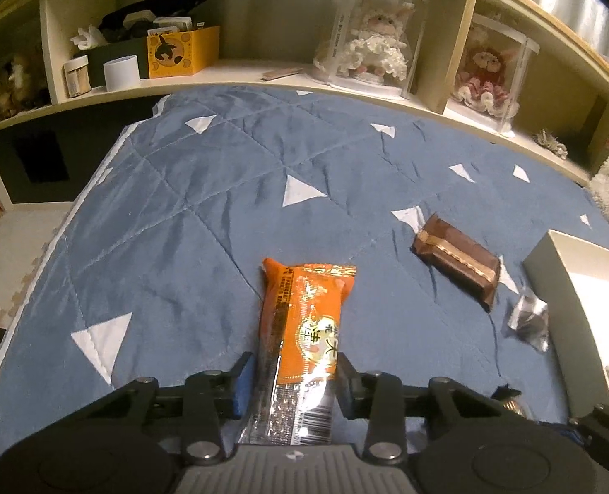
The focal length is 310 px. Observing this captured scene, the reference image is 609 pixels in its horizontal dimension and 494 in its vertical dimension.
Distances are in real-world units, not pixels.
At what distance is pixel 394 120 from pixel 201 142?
25.8 centimetres

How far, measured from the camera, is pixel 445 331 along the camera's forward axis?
7.77 inches

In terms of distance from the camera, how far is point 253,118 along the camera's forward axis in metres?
0.33

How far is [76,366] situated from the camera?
0.12 m

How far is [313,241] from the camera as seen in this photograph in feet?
0.72

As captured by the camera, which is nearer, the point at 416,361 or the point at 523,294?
the point at 416,361

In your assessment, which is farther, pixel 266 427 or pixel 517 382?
pixel 517 382

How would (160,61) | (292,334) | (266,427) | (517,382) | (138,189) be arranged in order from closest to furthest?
1. (266,427)
2. (292,334)
3. (517,382)
4. (138,189)
5. (160,61)

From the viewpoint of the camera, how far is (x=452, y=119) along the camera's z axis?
0.45 m

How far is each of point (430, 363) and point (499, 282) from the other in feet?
0.40

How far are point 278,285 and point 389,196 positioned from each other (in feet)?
0.53

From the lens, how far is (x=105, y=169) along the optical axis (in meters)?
0.26

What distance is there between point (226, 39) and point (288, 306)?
0.71 m

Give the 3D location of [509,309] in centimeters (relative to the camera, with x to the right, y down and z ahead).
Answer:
(17.7, 4.8, 22.1)

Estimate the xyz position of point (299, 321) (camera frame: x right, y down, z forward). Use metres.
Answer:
(-0.002, 0.034, 0.138)

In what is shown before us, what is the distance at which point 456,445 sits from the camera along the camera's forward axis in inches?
2.13

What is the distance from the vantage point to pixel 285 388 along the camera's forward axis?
11.8 cm

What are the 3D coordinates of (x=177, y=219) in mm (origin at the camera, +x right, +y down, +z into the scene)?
(-91, -21, 210)

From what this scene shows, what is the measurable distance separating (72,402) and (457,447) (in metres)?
0.17

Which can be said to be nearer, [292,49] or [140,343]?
[140,343]

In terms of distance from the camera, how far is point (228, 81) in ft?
1.43

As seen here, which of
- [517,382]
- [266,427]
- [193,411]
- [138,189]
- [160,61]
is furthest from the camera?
[160,61]

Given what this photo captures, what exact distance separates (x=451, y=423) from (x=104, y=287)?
7.57 inches
